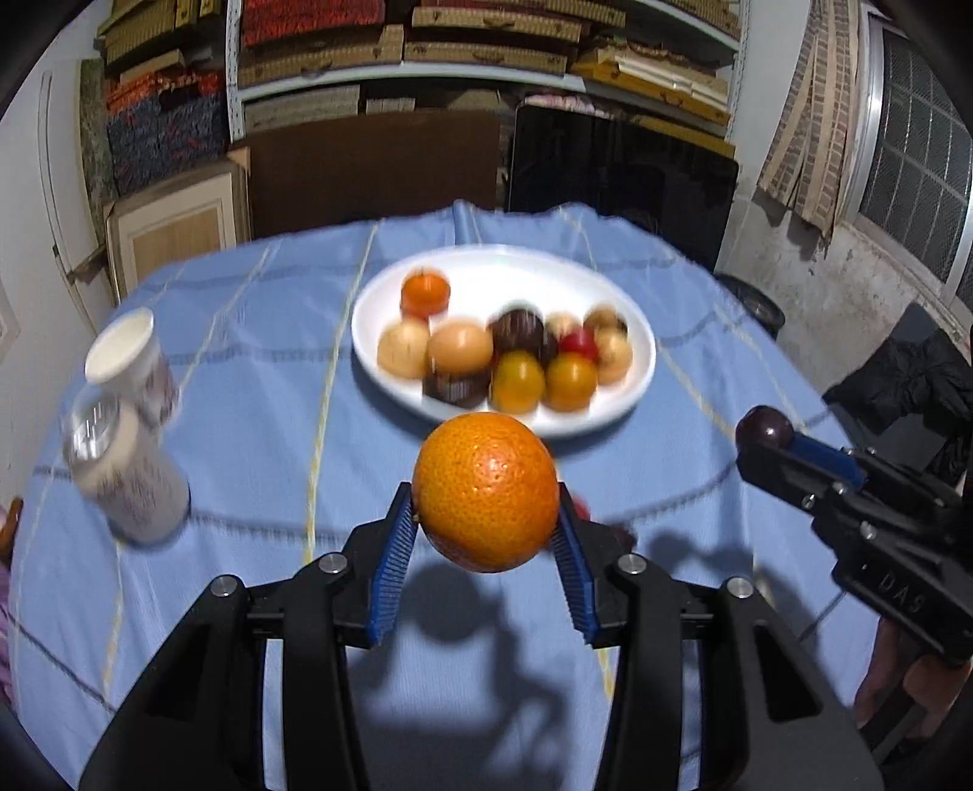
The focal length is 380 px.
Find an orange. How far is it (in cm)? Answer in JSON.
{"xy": [484, 479], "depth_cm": 9.0}
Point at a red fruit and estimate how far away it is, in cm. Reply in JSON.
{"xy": [579, 341], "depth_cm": 26.6}
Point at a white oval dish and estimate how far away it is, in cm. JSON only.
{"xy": [488, 275], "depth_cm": 38.3}
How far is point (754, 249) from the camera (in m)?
1.206
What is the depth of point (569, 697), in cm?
14.4
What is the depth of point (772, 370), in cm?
32.8
